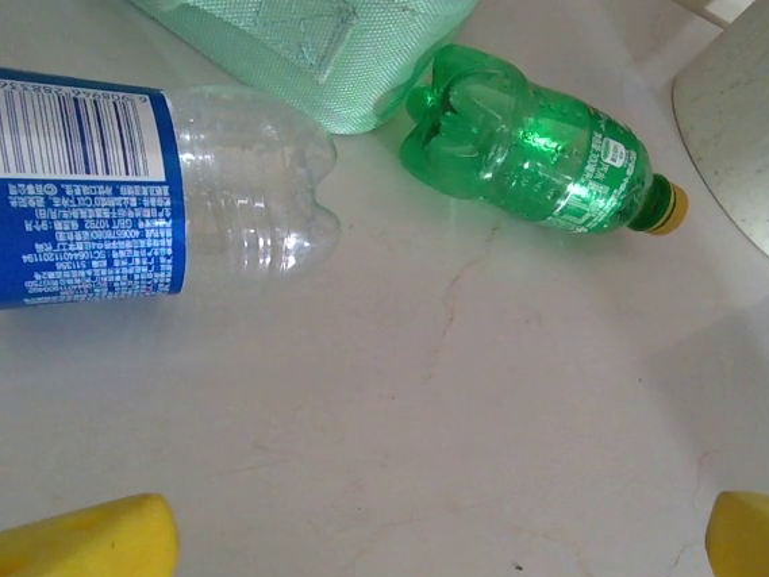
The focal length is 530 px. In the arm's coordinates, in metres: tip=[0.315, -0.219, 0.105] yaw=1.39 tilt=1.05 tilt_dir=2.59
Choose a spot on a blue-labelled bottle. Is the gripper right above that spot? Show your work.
Blue-labelled bottle: pixel (135, 189)
Going straight down, the gripper lands at: (285, 557)
Offset right in the image ≈ -0.063 m
Offset up in the image ≈ 0.071 m
Image right, in the arm's axes = (cos(yaw), sin(yaw)) = (cos(1.39), sin(1.39)) = (0.180, 0.984)
Image up, in the arm's axes = (-sin(yaw), cos(yaw)) = (-0.984, 0.180)
Move = offset right * image right + offset up * image up = -0.063 * (0.180, 0.984) + 0.071 * (-0.984, 0.180) = (-0.081, -0.049) m
New position = tip + move = (0.315, -0.219) + (-0.081, -0.049) = (0.234, -0.268) m
Length of the move = sqrt((-0.081)^2 + (-0.049)^2) = 0.095 m
Lined up (within 0.02 m)? 0.095 >= 0.02, so no
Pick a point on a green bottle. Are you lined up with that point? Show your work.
Green bottle: pixel (539, 142)
Going straight down, the gripper lands at: (285, 557)
Offset right in the image ≈ 0.070 m
Offset up in the image ≈ 0.160 m
Image right, in the arm's axes = (cos(yaw), sin(yaw)) = (cos(1.39), sin(1.39)) = (0.180, 0.984)
Image up, in the arm's axes = (-sin(yaw), cos(yaw)) = (-0.984, 0.180)
Move = offset right * image right + offset up * image up = 0.070 * (0.180, 0.984) + 0.160 * (-0.984, 0.180) = (-0.145, 0.098) m
New position = tip + move = (0.315, -0.219) + (-0.145, 0.098) = (0.170, -0.121) m
Length of the move = sqrt((-0.145)^2 + 0.098^2) = 0.175 m
Lined up (within 0.02 m)? 0.175 >= 0.02, so no
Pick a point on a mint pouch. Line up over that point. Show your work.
Mint pouch: pixel (311, 56)
Going straight down, the gripper lands at: (285, 557)
Offset right in the image ≈ -0.026 m (measured parallel to the ground, though from here the point appears right of the landing spot)
Offset up in the image ≈ 0.168 m
Image right, in the arm's axes = (cos(yaw), sin(yaw)) = (cos(1.39), sin(1.39)) = (0.180, 0.984)
Image up, in the arm's axes = (-sin(yaw), cos(yaw)) = (-0.984, 0.180)
Move = offset right * image right + offset up * image up = -0.026 * (0.180, 0.984) + 0.168 * (-0.984, 0.180) = (-0.170, 0.005) m
New position = tip + move = (0.315, -0.219) + (-0.170, 0.005) = (0.145, -0.214) m
Length of the move = sqrt((-0.170)^2 + 0.005^2) = 0.170 m
Lined up before the move (within 0.02 m)? 0.170 >= 0.02, so no
